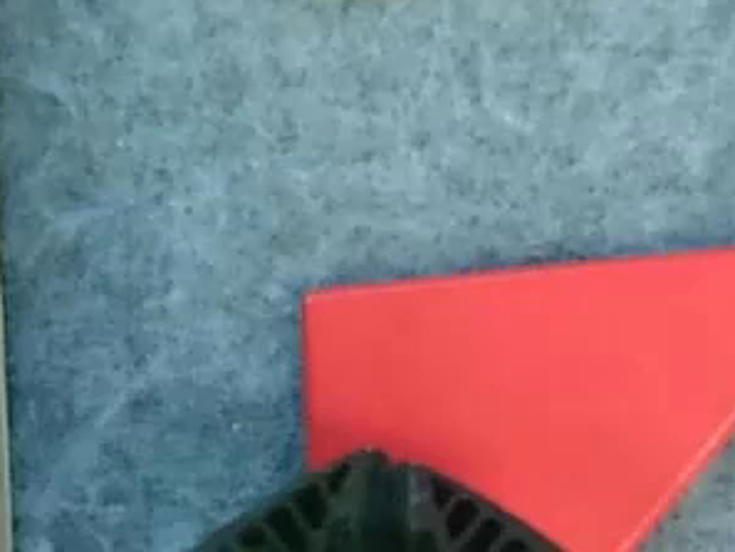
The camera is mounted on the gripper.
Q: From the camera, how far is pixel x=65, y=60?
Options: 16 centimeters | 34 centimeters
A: 16 centimeters
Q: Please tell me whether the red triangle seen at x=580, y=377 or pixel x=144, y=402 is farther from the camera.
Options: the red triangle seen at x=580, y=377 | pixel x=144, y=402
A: pixel x=144, y=402
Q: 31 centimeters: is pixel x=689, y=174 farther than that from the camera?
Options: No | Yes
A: No
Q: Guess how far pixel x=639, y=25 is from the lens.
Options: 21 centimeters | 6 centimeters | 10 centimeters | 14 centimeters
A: 14 centimeters
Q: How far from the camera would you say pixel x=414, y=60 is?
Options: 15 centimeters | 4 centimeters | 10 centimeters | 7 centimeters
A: 15 centimeters
